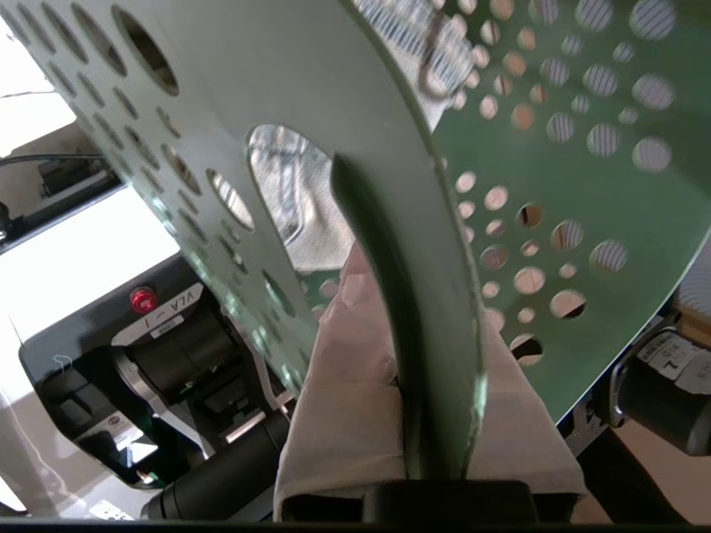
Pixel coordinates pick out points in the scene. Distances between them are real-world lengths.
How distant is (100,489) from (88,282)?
32.4 cm

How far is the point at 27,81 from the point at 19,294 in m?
0.334

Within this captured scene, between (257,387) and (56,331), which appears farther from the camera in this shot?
(257,387)

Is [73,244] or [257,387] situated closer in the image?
[73,244]

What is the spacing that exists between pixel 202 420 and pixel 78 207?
0.375m

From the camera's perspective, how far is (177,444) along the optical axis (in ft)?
2.389

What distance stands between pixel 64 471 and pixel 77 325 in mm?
225

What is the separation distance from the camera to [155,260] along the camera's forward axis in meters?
0.549

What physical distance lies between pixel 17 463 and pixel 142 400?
15.8 centimetres

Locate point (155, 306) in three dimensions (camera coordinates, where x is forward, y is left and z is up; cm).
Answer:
(57.3, 23.9, -4.7)

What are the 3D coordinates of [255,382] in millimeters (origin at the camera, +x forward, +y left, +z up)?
(742, 155, -179)

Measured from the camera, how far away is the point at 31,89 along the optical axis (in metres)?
0.651

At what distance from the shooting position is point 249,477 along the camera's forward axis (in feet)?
1.447

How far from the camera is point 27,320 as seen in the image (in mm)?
502

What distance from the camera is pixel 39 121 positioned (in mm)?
667

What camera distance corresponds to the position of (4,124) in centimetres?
64.6

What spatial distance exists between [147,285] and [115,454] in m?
0.289

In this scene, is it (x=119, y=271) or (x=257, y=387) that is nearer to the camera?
(x=119, y=271)

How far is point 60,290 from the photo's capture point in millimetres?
507

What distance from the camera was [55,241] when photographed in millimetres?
483

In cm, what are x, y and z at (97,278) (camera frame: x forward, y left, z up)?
(52.3, 28.2, -1.3)
